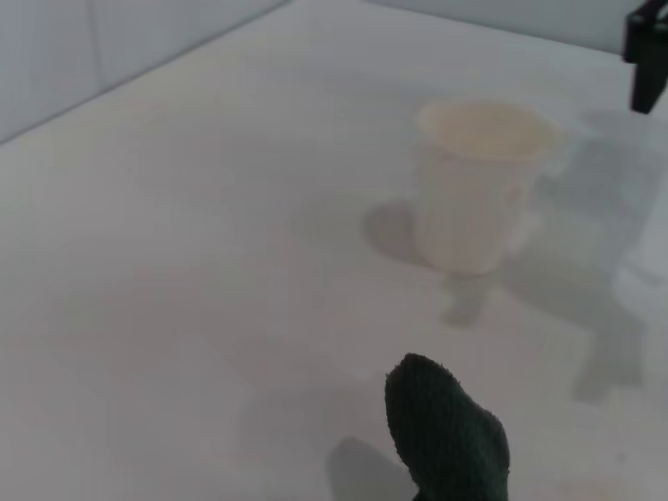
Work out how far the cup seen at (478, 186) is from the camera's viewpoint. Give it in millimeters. 314
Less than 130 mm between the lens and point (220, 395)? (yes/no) no
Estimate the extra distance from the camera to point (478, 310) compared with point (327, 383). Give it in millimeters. 51
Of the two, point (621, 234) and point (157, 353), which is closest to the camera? point (157, 353)
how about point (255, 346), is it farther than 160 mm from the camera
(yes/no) yes
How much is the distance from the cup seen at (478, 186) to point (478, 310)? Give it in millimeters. 67
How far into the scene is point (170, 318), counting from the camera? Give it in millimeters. 309
